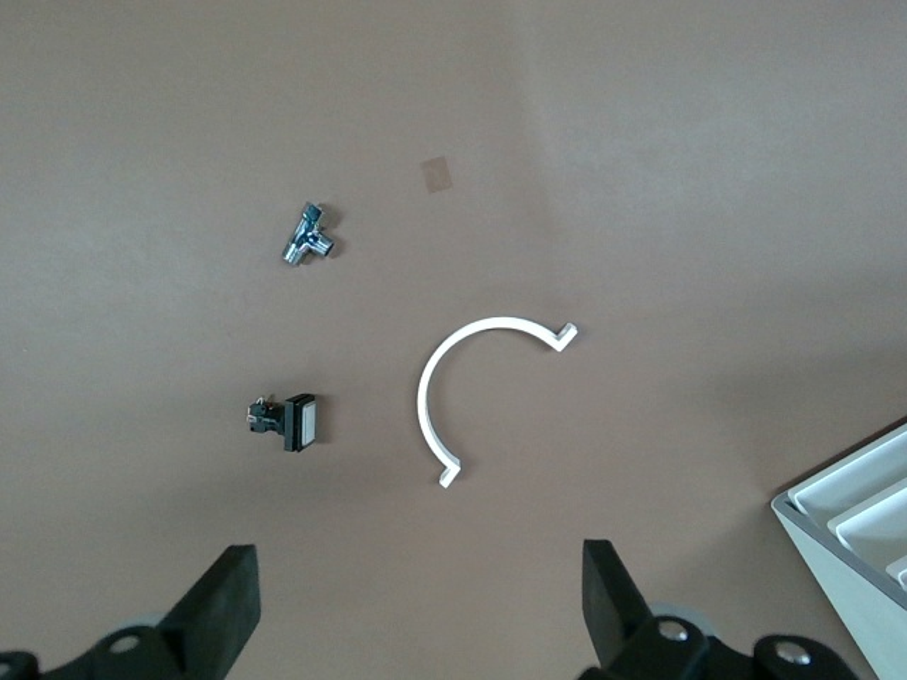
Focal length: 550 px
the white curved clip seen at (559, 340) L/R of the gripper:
Right.
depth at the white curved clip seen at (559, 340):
51.5 cm.
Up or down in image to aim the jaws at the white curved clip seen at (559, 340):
Up.
